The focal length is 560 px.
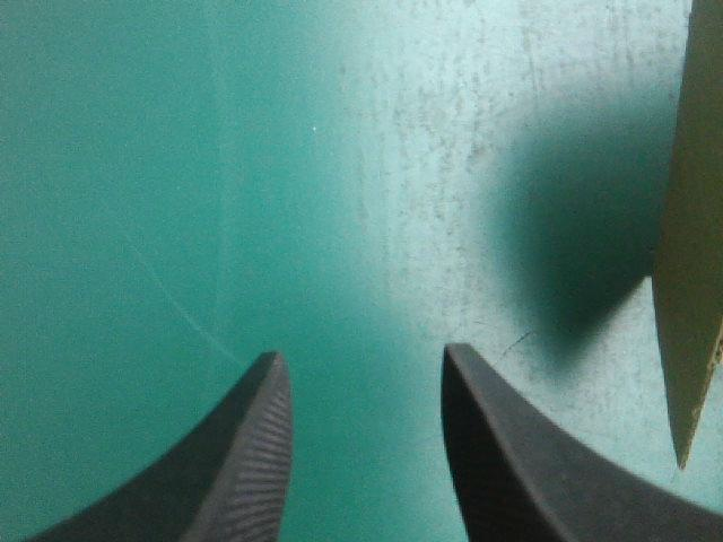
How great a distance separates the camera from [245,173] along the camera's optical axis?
27.8 cm

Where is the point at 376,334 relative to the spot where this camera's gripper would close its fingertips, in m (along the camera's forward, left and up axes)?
(0.144, -0.008, -0.012)

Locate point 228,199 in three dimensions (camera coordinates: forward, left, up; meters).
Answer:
(0.277, 0.064, 0.022)

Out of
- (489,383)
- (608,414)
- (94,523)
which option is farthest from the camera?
(608,414)

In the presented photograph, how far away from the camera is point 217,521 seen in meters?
0.07

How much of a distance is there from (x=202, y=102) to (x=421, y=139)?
0.369 feet

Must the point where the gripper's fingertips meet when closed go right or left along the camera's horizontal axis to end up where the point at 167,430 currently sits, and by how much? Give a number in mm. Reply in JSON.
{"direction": "left", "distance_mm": 90}

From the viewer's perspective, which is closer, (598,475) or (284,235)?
(598,475)

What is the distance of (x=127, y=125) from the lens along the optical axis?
0.936ft

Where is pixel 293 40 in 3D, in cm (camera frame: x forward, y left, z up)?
(28.7, 3.3, 10.4)

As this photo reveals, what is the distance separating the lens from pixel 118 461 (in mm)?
263

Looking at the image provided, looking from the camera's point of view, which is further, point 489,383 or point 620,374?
point 620,374

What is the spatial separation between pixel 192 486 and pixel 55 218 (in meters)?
0.25

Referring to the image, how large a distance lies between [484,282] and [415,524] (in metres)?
0.11

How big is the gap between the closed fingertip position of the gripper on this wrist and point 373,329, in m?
0.14

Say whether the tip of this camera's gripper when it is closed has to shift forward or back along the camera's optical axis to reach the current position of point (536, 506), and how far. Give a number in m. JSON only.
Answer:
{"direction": "back", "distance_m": 0.056}

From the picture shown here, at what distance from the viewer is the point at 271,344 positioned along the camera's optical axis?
266mm

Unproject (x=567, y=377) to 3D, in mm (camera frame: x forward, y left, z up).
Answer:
(256, -96, -61)

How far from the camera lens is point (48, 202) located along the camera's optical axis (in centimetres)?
28.2

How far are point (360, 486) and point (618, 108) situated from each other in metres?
0.21

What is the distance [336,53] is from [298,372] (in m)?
0.16

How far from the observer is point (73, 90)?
11.41 inches

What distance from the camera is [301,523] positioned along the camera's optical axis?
0.835 feet

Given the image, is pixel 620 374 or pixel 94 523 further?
pixel 620 374

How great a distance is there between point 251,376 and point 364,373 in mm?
162

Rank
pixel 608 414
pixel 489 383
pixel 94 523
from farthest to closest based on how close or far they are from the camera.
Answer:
pixel 608 414 > pixel 489 383 > pixel 94 523

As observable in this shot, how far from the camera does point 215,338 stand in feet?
0.88
